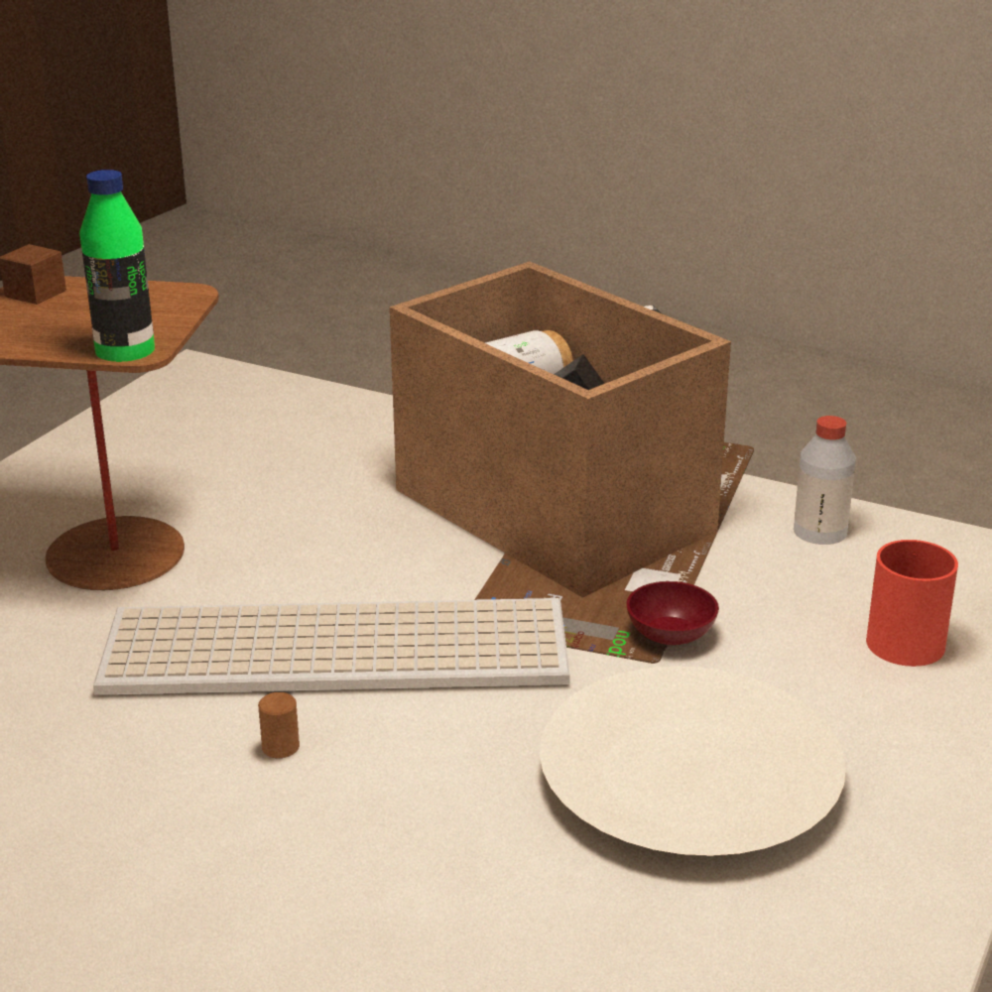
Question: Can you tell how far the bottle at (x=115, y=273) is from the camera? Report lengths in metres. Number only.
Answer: 1.47

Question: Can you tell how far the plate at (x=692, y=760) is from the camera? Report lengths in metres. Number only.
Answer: 1.42

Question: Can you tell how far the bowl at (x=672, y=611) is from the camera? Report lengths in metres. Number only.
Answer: 1.62

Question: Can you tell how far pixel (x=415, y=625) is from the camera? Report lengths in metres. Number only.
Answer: 1.59

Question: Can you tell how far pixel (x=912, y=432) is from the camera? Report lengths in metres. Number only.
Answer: 3.80

